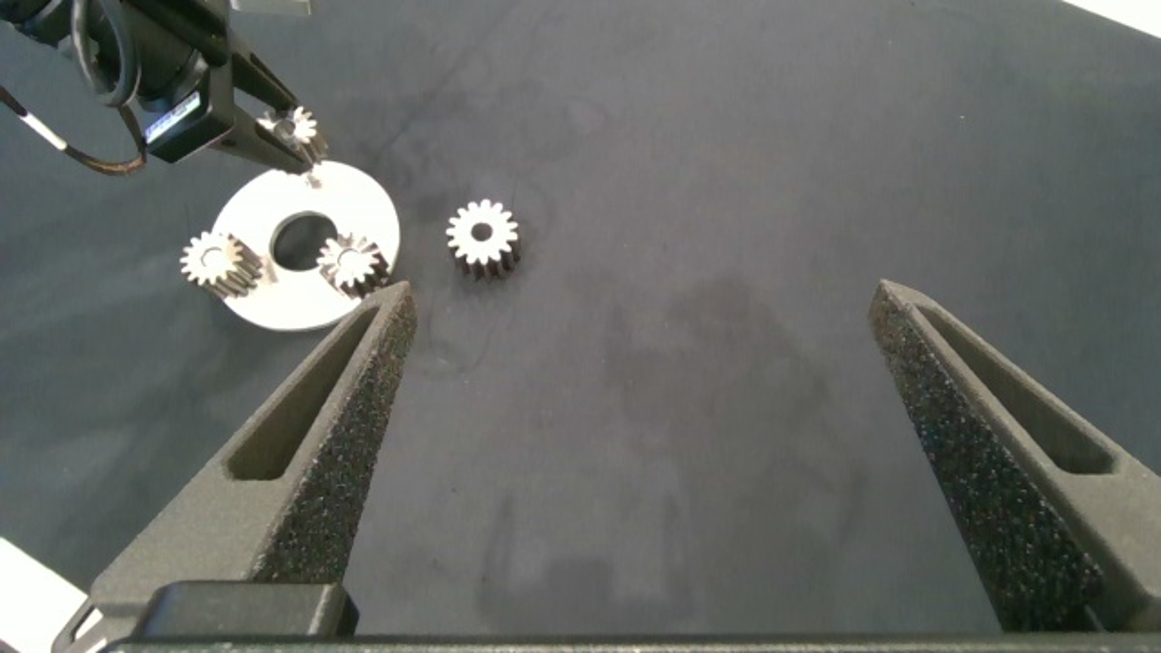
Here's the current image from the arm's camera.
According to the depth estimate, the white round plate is 41.5 cm from the camera.
